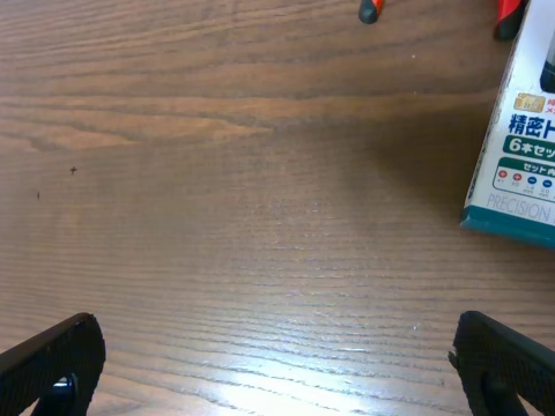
<question>Please determine whether the point at x=45, y=394 is closer to the camera than the point at x=108, y=112. (Y/N)</question>
<answer>Y</answer>
<question>What is the distance between the point at x=206, y=238 and the point at x=141, y=147, measured point to point?</question>
<answer>Straight line: 87mm.</answer>
<question>From the camera's point of view, which is nearer: the point at x=507, y=134 or the point at x=152, y=180?</question>
<answer>Going with the point at x=507, y=134.</answer>
<question>So how far away from us is the point at x=141, y=147 in this picture?</question>
<answer>273mm, roughly.</answer>
<question>Depth of the point at x=206, y=238 from the viewer?</question>
<answer>Estimated at 249mm.</answer>
<question>From where this photo was taken, how far away is the point at x=155, y=106?</question>
<answer>Around 274mm.</answer>
